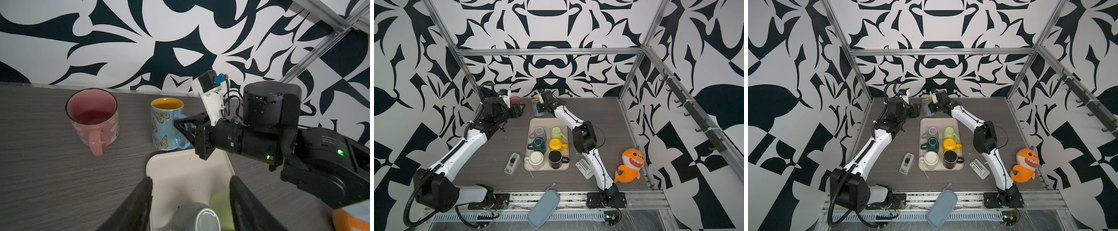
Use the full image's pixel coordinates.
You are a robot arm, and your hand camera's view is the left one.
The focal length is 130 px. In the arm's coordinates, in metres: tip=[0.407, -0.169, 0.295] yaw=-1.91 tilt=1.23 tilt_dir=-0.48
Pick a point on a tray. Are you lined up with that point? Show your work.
Tray: pixel (179, 170)
Spot straight below the gripper: (143, 217)
Error right in the image ≈ 0.077 m
Error up in the image ≈ 0.103 m
Image right, in the arm's axes = (cos(yaw), sin(yaw)) = (cos(-1.91), sin(-1.91)) = (-0.333, -0.943)
Image up, in the arm's axes = (-sin(yaw), cos(yaw)) = (0.943, -0.333)
Move = error right × image right + error up × image up = 0.077 × (-0.333, -0.943) + 0.103 × (0.943, -0.333) = (0.071, -0.107) m
New position = tip + move = (0.407, -0.169) + (0.071, -0.107) = (0.478, -0.276) m
Distance to move = √(0.071² + (-0.107)²) = 0.128 m
Lined up (within 0.02 m)? 0.128 ≥ 0.02, so no
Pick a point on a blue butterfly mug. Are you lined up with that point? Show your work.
Blue butterfly mug: pixel (162, 124)
Spot straight below the gripper: (143, 217)
Error right in the image ≈ -0.008 m, after correcting for the viewing angle (in raw pixels, the point is right of the landing spot)
Error up in the image ≈ 0.151 m
Image right, in the arm's axes = (cos(yaw), sin(yaw)) = (cos(-1.91), sin(-1.91)) = (-0.333, -0.943)
Image up, in the arm's axes = (-sin(yaw), cos(yaw)) = (0.943, -0.333)
Move = error right × image right + error up × image up = -0.008 × (-0.333, -0.943) + 0.151 × (0.943, -0.333) = (0.145, -0.043) m
New position = tip + move = (0.407, -0.169) + (0.145, -0.043) = (0.552, -0.212) m
Distance to move = √(0.145² + (-0.043)²) = 0.151 m
Lined up (within 0.02 m)? 0.151 ≥ 0.02, so no
